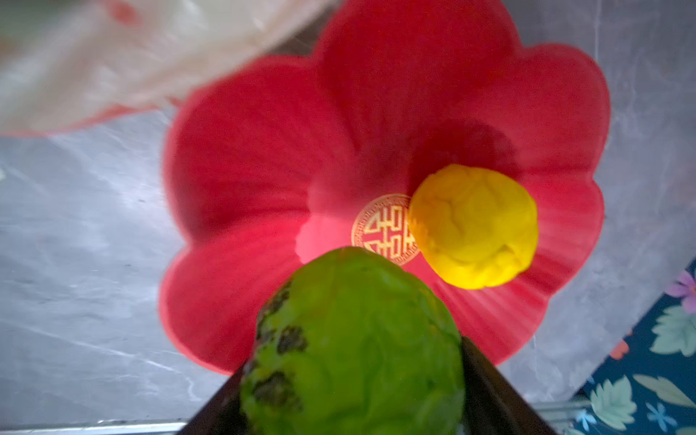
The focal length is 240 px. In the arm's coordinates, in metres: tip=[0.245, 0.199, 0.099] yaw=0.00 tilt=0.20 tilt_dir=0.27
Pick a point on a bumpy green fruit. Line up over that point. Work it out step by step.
Bumpy green fruit: at (353, 346)
Spot straight below the gripper: (337, 233)
Error right in the image: about -0.006 m (measured in the arm's xy plane; from this camera angle, the point appears right of the landing spot)
Error up in the image: about 0.034 m (measured in the arm's xy plane; from this camera angle, the point appears below the landing spot)
Image right, in the arm's axes = (cos(yaw), sin(yaw)) = (cos(0.00), sin(0.00)) = (1.000, 0.000)
Image up, in the arm's axes = (-sin(yaw), cos(yaw)) = (0.000, 1.000)
Move = error right * image right + error up * image up = -0.006 * (1.000, 0.000) + 0.034 * (0.000, 1.000) = (-0.006, 0.034) m
Target = tip + move = (0.245, 0.199) + (-0.006, 0.034) = (0.239, 0.233) m
Distance to move = sqrt((-0.006)^2 + 0.034^2) = 0.035 m
Lined up to begin with (within 0.02 m)? 0.035 >= 0.02, so no
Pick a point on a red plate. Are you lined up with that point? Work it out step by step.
Red plate: at (263, 150)
Spot straight below the gripper: (337, 233)
Error right in the image: about -0.036 m
Error up in the image: about 0.061 m
Image right, in the arm's axes = (cos(yaw), sin(yaw)) = (cos(0.00), sin(0.00)) = (1.000, 0.000)
Image up, in the arm's axes = (-sin(yaw), cos(yaw)) = (0.000, 1.000)
Move = error right * image right + error up * image up = -0.036 * (1.000, 0.000) + 0.061 * (0.000, 1.000) = (-0.036, 0.061) m
Target = tip + move = (0.245, 0.199) + (-0.036, 0.061) = (0.209, 0.260) m
Distance to move = sqrt((-0.036)^2 + 0.061^2) = 0.071 m
Lined up (within 0.02 m)? 0.071 >= 0.02, so no
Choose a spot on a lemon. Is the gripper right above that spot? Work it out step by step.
Lemon: at (475, 226)
Spot straight below the gripper: (337, 233)
Error right in the image: about 0.063 m
Error up in the image: about 0.029 m
Image right, in the arm's axes = (cos(yaw), sin(yaw)) = (cos(0.00), sin(0.00)) = (1.000, 0.000)
Image up, in the arm's axes = (-sin(yaw), cos(yaw)) = (0.000, 1.000)
Move = error right * image right + error up * image up = 0.063 * (1.000, 0.000) + 0.029 * (0.000, 1.000) = (0.063, 0.029) m
Target = tip + move = (0.245, 0.199) + (0.063, 0.029) = (0.308, 0.228) m
Distance to move = sqrt(0.063^2 + 0.029^2) = 0.069 m
Lined up (within 0.02 m)? 0.069 >= 0.02, so no
